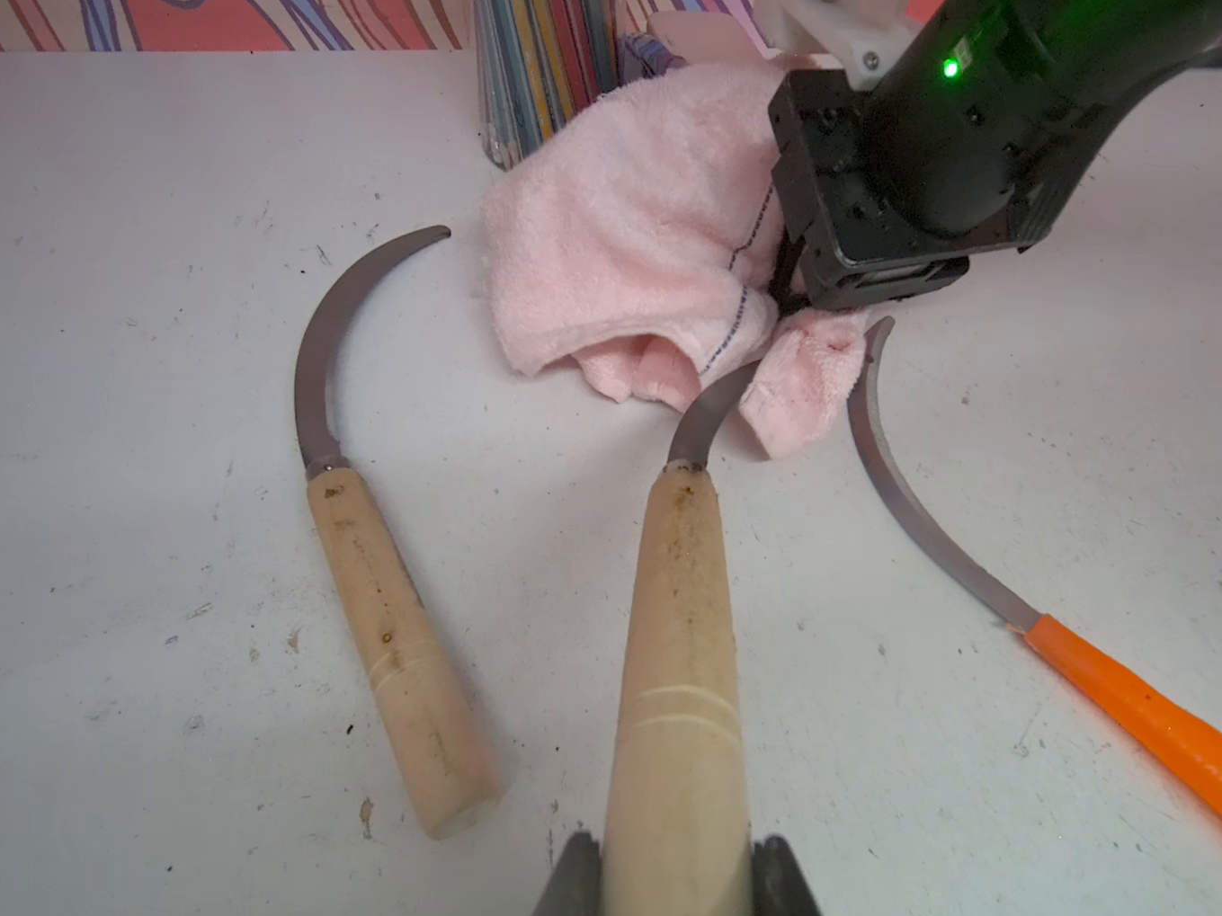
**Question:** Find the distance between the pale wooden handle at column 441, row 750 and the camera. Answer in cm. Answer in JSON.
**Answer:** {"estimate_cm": 17.3}

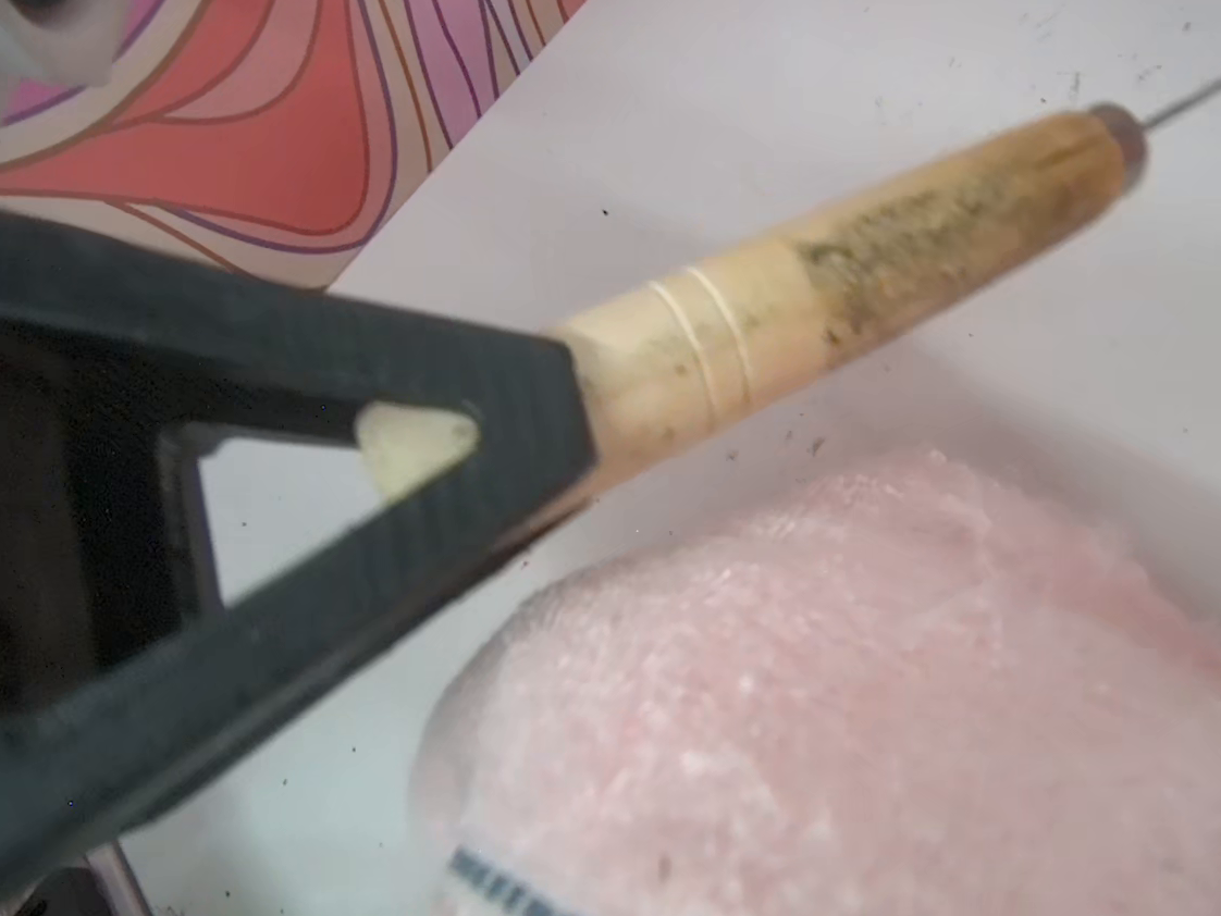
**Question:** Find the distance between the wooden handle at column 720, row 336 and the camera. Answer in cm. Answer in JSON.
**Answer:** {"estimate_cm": 9.8}

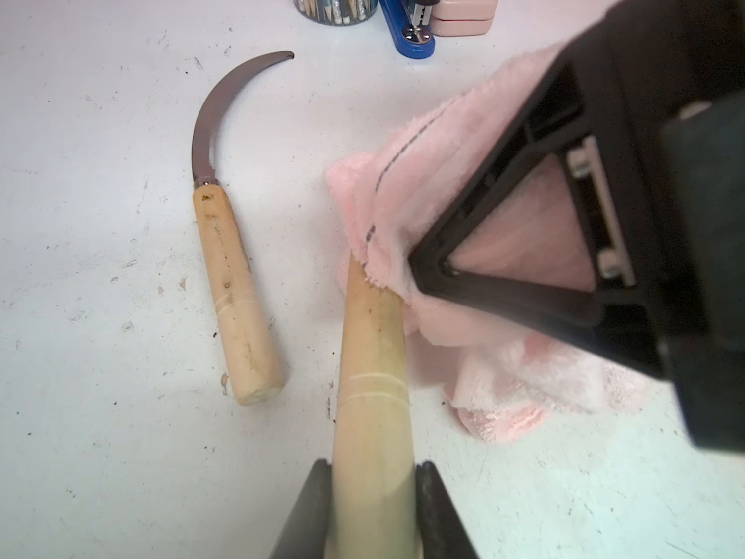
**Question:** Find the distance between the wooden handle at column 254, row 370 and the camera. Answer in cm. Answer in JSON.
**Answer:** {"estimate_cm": 15.6}

